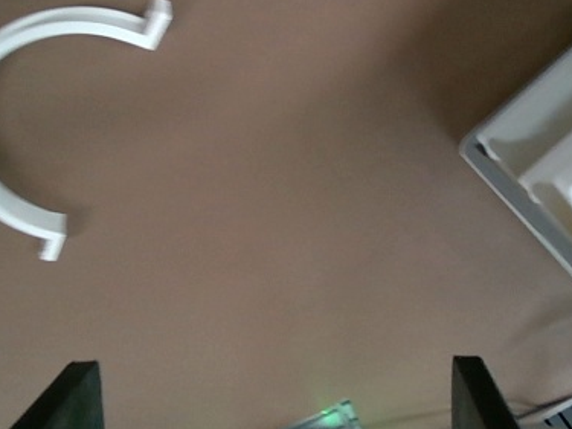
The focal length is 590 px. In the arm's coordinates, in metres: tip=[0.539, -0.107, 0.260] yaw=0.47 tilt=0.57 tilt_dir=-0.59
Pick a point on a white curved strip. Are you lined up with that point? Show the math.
White curved strip: pixel (145, 31)
Where the gripper would land: (173, 30)
Gap right in the image ≈ -0.017 m
Gap up in the image ≈ 0.007 m
Image right, in the arm's axes = (cos(yaw), sin(yaw)) = (cos(0.47), sin(0.47)) = (0.892, 0.453)
Image up, in the arm's axes = (-sin(yaw), cos(yaw)) = (-0.453, 0.892)
Move = gap right · image right + gap up · image up = -0.017 · (0.892, 0.453) + 0.007 · (-0.453, 0.892) = (-0.018, -0.001) m
New position = tip + move = (0.539, -0.107) + (-0.018, -0.001) = (0.521, -0.108) m
Distance to move = √((-0.018)² + (-0.001)²) = 0.018 m
Lined up (within 0.02 m)? 0.018 < 0.02, so yes
